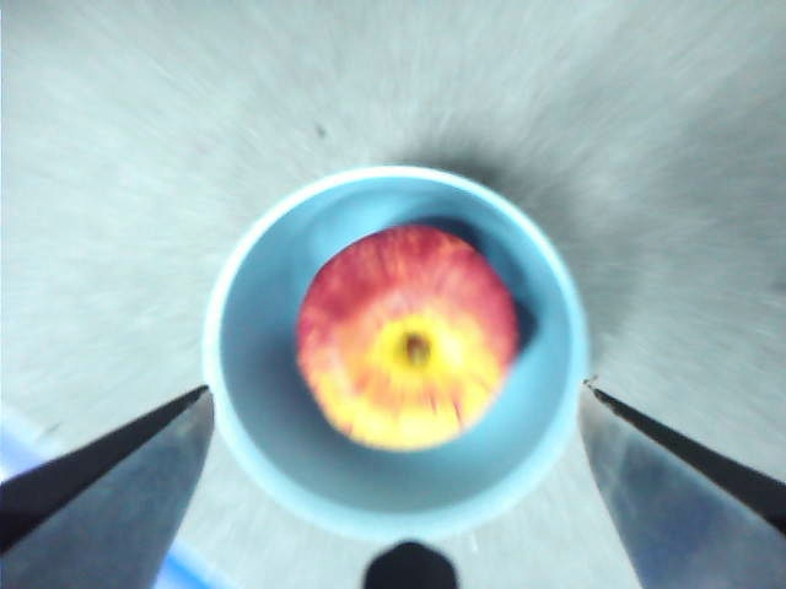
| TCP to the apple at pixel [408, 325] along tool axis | 1.4 inches |
